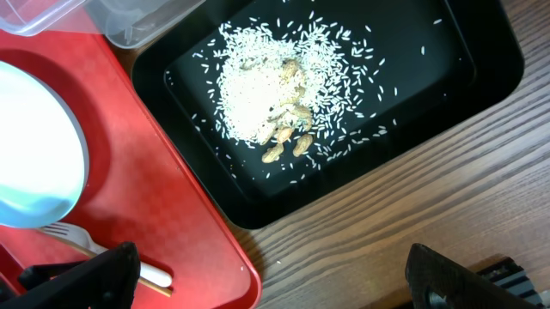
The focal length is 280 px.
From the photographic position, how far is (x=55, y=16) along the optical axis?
16.5cm

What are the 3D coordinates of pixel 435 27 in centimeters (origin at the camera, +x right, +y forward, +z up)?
(14.0, 23.7, 10.8)

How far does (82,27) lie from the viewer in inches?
8.52

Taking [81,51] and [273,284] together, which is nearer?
[81,51]

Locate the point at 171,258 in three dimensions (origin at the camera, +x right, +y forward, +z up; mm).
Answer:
(-121, 332, -126)

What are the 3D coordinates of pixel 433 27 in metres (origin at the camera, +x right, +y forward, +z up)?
(0.138, 0.237, 0.109)

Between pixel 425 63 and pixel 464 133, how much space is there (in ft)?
0.254

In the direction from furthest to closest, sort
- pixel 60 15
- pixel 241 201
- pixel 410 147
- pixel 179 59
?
pixel 241 201
pixel 179 59
pixel 410 147
pixel 60 15

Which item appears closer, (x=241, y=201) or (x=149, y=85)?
(x=149, y=85)

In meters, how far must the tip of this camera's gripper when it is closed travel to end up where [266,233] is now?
0.224

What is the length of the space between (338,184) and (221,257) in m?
0.166

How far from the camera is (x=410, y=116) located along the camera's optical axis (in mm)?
260

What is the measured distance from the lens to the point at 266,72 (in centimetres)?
25.4

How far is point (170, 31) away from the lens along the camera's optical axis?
224mm

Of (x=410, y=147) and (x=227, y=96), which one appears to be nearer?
(x=410, y=147)

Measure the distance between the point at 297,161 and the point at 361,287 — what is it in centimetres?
17.0

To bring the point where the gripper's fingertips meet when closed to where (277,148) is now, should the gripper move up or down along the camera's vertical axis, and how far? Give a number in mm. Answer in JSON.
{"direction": "up", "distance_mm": 40}

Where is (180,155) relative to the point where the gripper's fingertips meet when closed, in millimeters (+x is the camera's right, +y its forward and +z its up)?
(-83, 158, 33)

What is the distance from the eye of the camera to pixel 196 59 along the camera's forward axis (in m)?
0.263

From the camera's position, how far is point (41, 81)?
0.273 m

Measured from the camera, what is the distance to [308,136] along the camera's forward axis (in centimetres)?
27.2

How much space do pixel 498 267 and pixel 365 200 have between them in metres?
0.163

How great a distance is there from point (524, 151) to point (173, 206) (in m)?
0.358

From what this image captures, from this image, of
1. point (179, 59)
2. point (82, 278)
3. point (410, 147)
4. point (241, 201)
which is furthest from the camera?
point (241, 201)

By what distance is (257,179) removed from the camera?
0.961 feet

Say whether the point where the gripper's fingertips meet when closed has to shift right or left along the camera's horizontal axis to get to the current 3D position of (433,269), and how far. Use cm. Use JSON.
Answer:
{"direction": "right", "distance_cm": 4.6}

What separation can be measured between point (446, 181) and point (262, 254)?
21.0cm
